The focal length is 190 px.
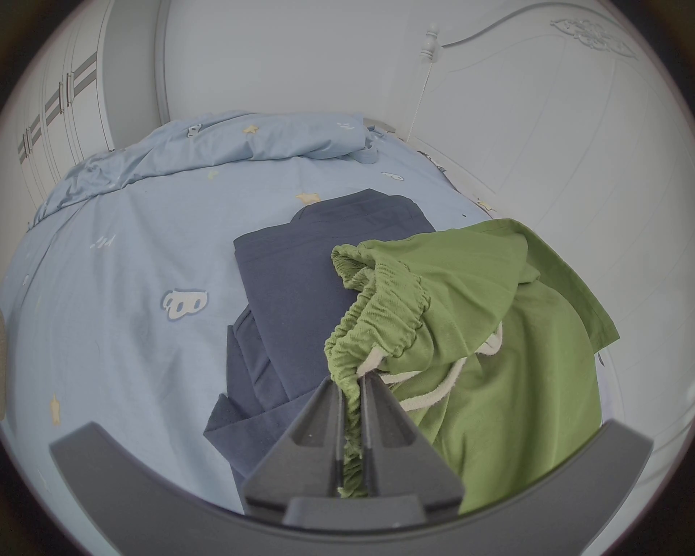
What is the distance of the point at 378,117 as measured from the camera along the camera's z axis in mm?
1066

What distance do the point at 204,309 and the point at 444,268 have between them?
0.192 m

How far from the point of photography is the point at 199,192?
241 mm

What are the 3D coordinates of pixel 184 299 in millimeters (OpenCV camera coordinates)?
(-146, 19, 136)

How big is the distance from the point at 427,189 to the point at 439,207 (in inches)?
2.71

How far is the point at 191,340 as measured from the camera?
0.387 ft

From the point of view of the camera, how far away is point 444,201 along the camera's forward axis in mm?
342

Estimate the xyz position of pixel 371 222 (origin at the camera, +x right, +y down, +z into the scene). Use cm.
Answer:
(3.1, -6.7, 22.0)

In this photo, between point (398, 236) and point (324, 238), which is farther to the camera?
point (398, 236)

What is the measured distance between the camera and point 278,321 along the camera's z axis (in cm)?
13.5

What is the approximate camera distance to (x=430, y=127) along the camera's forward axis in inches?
21.56

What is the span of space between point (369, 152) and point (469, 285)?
0.418 m

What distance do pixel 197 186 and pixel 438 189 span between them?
486 millimetres

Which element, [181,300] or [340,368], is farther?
[181,300]

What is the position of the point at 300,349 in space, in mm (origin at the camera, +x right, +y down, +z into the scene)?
(-32, 50, 125)

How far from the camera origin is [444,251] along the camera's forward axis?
0.465 feet

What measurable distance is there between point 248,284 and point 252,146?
0.344 meters

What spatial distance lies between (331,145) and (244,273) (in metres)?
0.349

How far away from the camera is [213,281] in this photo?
15.2cm

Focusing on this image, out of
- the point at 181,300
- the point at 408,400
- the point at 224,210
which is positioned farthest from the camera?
the point at 224,210

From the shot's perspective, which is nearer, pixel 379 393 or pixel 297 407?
pixel 379 393

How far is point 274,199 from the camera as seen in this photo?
0.245 m

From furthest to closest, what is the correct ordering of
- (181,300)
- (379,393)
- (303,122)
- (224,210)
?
(303,122) → (224,210) → (181,300) → (379,393)
